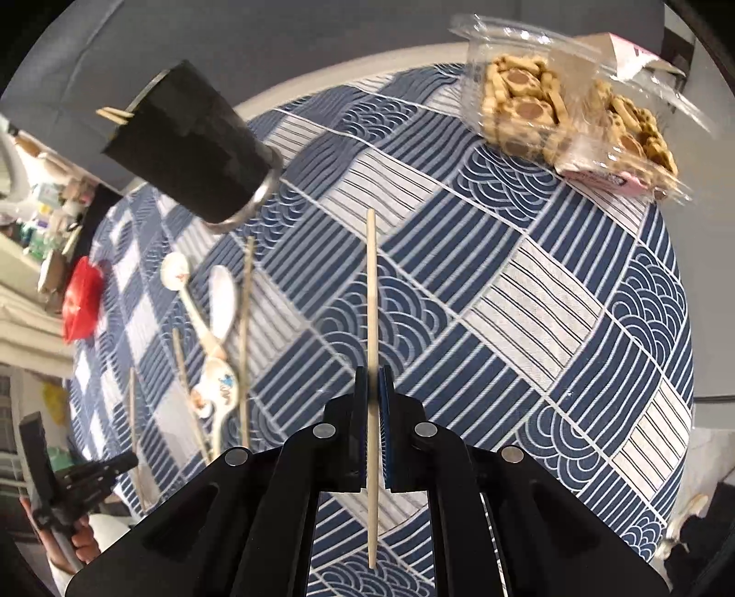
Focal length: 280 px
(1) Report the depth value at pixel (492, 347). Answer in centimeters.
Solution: 16 centimeters
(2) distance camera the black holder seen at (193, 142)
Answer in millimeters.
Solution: 162 millimeters
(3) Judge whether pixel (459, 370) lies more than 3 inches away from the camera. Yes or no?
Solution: Yes
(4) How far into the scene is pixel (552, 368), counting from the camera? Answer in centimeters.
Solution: 14 centimeters
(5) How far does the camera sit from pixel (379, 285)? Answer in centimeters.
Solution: 19 centimeters
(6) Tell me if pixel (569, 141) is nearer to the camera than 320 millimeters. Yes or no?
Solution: Yes
